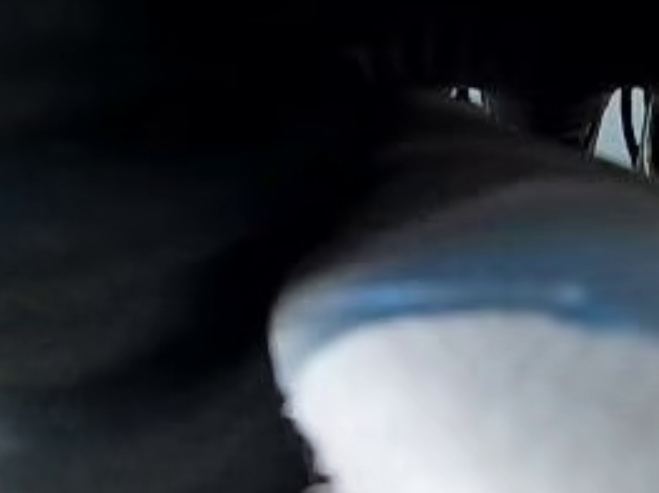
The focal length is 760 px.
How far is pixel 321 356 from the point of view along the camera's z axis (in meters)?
0.062

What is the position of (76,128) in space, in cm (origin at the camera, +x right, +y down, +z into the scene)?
(-1.4, -0.6, 4.8)

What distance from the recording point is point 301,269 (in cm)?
6.4

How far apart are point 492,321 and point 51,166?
0.101ft

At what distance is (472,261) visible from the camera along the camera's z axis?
6.1cm

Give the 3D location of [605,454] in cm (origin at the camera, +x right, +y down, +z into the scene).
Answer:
(1.9, 1.4, 5.0)

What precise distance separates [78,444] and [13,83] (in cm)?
2.6

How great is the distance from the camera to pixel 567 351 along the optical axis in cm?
5.3

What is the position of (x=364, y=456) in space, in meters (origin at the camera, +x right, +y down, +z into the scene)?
(0.003, 0.016, 0.057)

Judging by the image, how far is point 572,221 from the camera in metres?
0.060

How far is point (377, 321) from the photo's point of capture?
0.200 feet

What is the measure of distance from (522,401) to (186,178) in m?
0.027

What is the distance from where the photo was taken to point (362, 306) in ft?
0.203

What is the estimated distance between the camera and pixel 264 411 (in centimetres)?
6.2

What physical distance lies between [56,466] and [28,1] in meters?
0.032

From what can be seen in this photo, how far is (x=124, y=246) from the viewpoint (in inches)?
2.02

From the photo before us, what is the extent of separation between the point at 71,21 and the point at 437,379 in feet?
0.104
